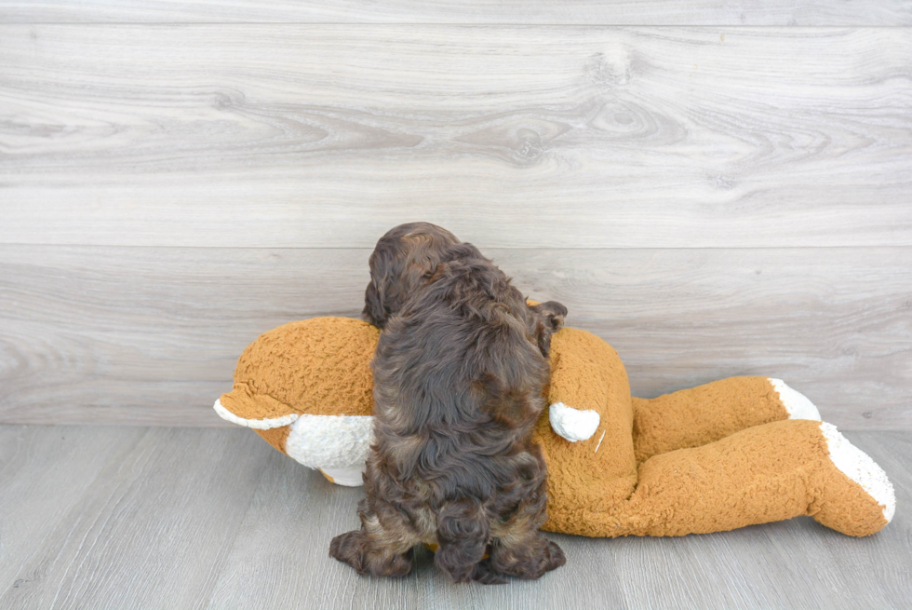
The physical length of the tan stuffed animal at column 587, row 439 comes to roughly 56.0 centimetres.
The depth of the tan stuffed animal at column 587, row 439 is 72.1 centimetres.
